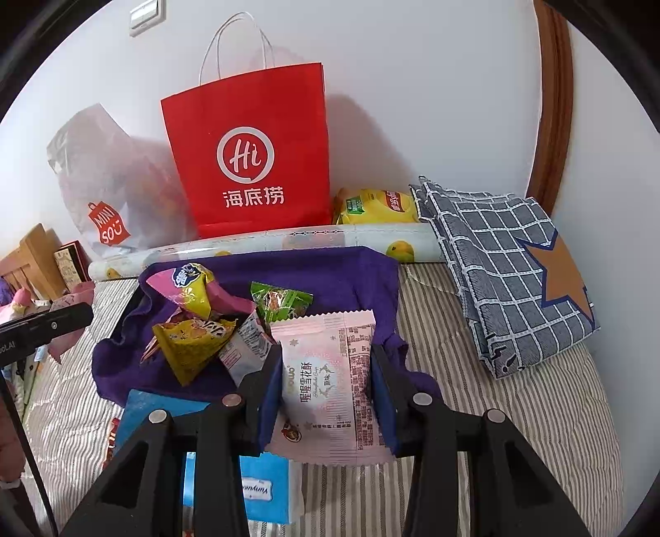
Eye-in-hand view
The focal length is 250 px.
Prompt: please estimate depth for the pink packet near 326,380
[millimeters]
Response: 102 mm from the camera.

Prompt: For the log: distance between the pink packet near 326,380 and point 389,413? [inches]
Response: Roughly 1.3 in.

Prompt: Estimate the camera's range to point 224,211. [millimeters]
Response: Its depth is about 361 mm.

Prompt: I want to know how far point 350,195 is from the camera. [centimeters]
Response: 40.8 cm from the camera.

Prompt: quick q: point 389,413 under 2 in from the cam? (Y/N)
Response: N

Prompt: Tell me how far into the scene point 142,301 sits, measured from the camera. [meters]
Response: About 0.290 m from the camera.

